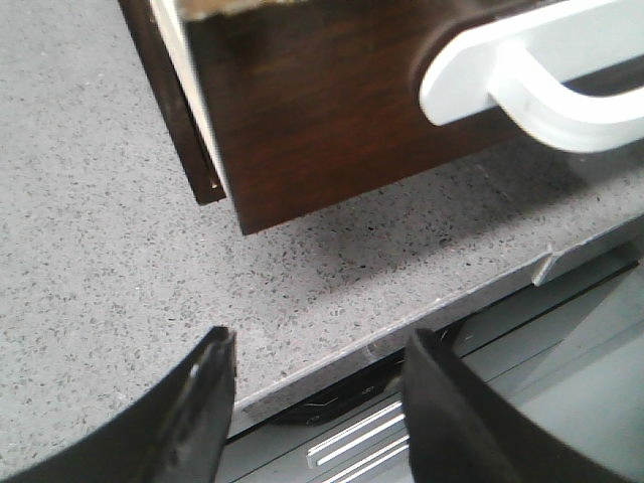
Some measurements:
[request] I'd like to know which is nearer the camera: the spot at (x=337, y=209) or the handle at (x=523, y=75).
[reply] handle at (x=523, y=75)
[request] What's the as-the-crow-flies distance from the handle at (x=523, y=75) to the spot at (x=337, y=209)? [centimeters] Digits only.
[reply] 18.2
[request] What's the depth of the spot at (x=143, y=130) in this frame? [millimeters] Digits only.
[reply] 344
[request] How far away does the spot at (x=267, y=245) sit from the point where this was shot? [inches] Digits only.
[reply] 11.4
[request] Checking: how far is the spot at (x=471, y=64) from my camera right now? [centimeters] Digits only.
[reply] 13.0
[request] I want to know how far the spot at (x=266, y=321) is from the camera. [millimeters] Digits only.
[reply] 263
